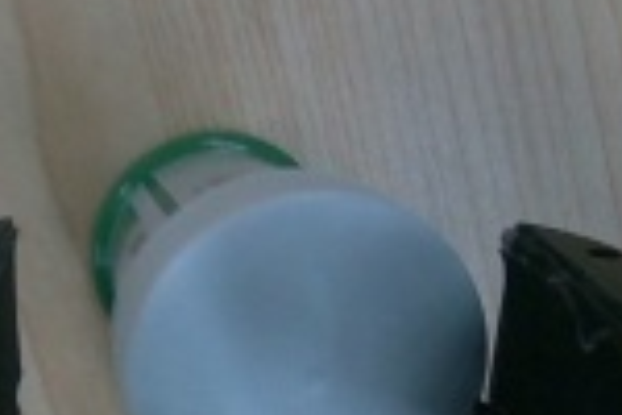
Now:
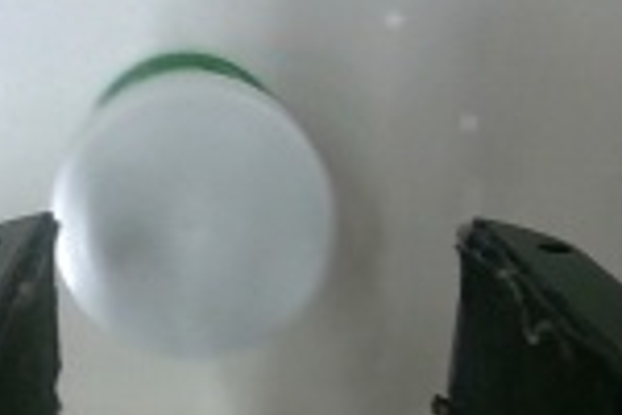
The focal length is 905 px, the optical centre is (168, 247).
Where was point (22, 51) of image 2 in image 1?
out of view
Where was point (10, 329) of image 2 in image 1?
on the gripper
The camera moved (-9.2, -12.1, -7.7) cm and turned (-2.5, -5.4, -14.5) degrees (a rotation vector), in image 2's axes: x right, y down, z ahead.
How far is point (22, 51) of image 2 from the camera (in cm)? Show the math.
Match in image 1: out of view, so can't triangulate
Estimated depth ≈ 17.5 cm
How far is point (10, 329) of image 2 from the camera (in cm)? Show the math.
Match in image 1: it moves with the camera, so can't triangulate
Estimated depth ≈ 8.3 cm
